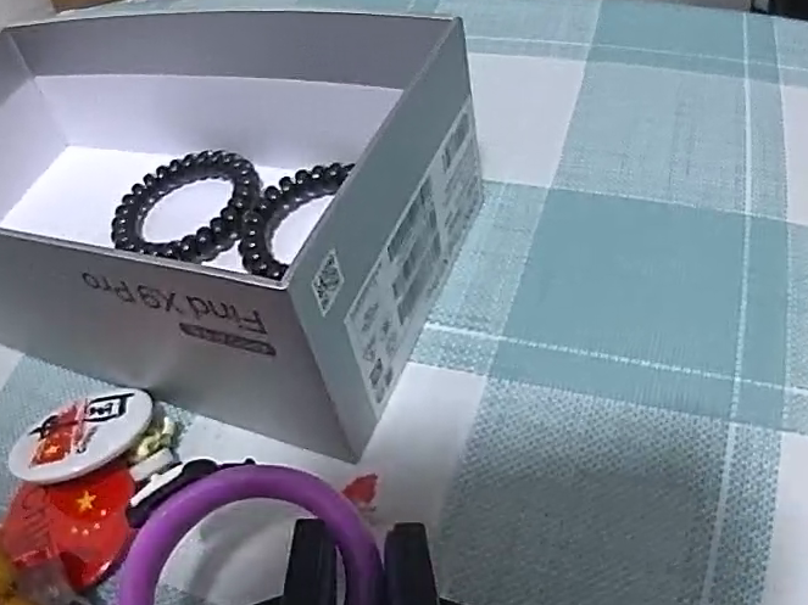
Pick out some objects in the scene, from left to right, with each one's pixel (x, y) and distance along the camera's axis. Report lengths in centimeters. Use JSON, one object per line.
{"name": "white round badge", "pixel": [79, 437], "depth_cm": 17.9}
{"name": "red badge", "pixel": [83, 522], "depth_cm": 17.2}
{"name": "black bead bracelet", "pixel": [223, 231], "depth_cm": 22.7}
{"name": "black bead bracelet", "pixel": [304, 186], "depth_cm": 23.1}

